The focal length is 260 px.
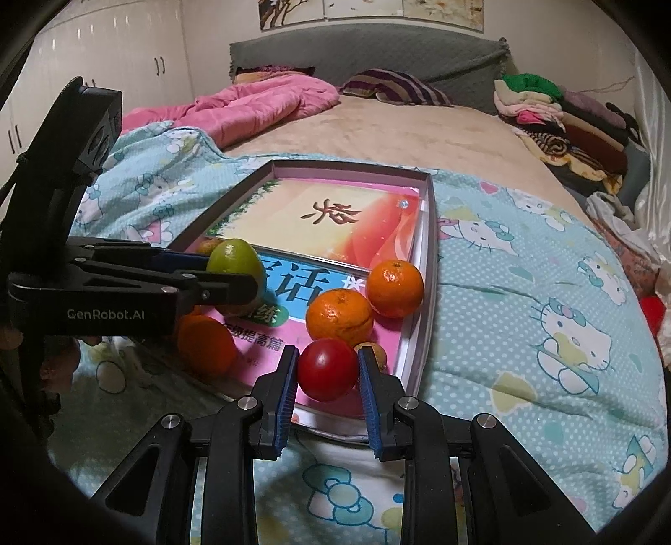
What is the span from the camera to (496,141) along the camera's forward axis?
0.593 m

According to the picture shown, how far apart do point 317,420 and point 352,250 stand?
5.47 inches

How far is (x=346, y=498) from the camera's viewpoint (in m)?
0.098

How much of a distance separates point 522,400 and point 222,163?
0.555 metres

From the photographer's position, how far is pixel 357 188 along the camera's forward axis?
301 millimetres

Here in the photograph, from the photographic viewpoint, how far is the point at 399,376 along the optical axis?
14.5 cm

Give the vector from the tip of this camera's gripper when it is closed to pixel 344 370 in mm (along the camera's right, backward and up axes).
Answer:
(5, 24, 1)

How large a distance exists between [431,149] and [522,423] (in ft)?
1.746

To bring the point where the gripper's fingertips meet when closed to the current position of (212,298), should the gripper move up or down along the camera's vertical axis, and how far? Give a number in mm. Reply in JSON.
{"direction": "up", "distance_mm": 31}

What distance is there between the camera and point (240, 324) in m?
0.183

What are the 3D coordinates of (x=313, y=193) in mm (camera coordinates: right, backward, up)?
(-20, -297, 113)

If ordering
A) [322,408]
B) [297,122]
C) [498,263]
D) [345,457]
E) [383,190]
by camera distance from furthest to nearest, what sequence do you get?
[297,122], [383,190], [498,263], [322,408], [345,457]

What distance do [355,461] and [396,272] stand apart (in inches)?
4.50

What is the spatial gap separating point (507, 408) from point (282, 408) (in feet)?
0.452

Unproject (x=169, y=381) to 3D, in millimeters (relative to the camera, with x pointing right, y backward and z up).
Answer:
(-109, -143, -64)

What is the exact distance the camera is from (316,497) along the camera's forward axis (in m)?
0.099

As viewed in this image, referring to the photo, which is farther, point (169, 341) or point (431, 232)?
point (431, 232)

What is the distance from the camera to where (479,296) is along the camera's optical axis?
18.5cm

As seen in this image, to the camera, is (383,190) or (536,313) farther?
(383,190)

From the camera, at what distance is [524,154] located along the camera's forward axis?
53.2cm

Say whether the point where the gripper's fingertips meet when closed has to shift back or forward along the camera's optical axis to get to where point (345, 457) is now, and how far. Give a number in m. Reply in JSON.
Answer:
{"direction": "back", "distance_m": 0.026}

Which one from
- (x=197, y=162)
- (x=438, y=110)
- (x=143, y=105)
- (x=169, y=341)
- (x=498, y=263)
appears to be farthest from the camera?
(x=143, y=105)

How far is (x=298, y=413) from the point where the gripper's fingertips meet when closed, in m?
0.042

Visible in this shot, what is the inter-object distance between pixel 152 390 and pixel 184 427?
12.5 cm

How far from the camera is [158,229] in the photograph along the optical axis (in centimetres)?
27.2

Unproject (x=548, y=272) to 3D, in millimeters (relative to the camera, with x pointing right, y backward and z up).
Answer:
(228, -200, 16)

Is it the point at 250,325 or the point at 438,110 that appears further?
the point at 438,110
